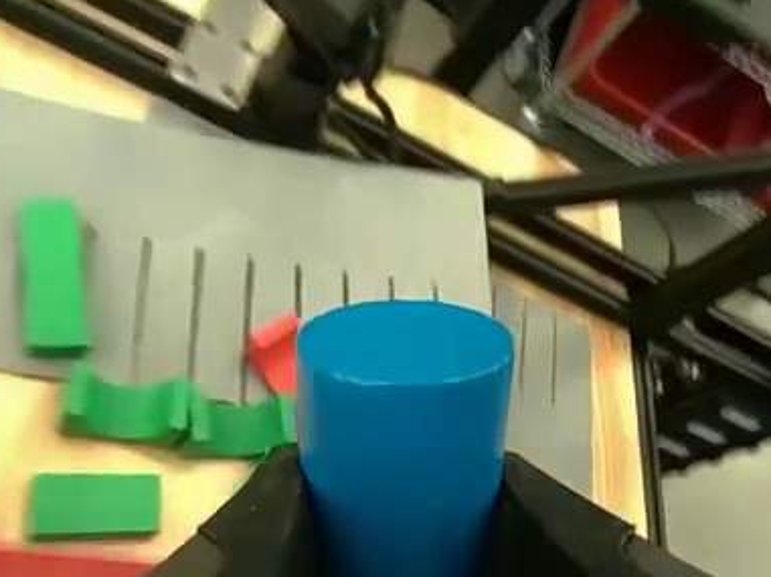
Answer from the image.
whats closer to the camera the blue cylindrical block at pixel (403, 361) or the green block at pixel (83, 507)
Looking at the blue cylindrical block at pixel (403, 361) and the green block at pixel (83, 507), what sits nearer the lens is the blue cylindrical block.
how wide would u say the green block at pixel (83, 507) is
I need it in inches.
The span of the green block at pixel (83, 507) from edge to edge is 1.2 in.
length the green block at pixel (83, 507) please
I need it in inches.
In the real world, the longest dimension of the green block at pixel (83, 507) is about 2.4 in.
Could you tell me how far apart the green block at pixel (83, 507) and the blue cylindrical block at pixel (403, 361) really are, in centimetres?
The green block at pixel (83, 507) and the blue cylindrical block at pixel (403, 361) sit about 27.8 cm from each other.
